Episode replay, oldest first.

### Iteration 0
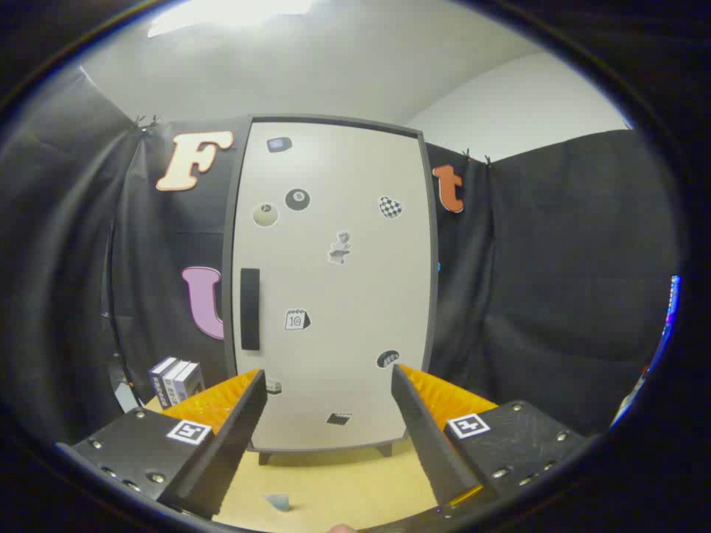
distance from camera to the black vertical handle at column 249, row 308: 36.4 centimetres
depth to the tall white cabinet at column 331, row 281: 41.0 centimetres

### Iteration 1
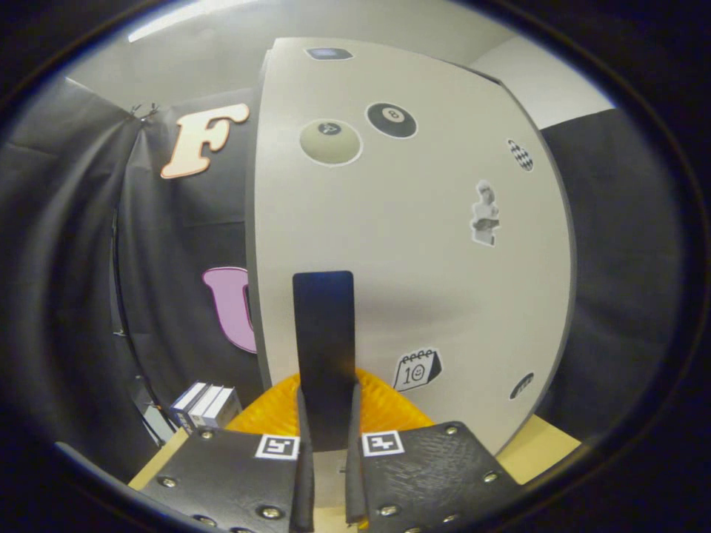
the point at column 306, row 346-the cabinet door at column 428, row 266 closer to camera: the point at column 306, row 346
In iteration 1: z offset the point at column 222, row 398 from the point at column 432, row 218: 21.5 centimetres
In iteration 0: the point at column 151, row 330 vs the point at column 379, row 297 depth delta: 21.1 centimetres
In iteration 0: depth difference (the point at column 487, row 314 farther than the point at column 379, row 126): 71.7 centimetres
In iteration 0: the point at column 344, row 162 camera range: 42.6 centimetres
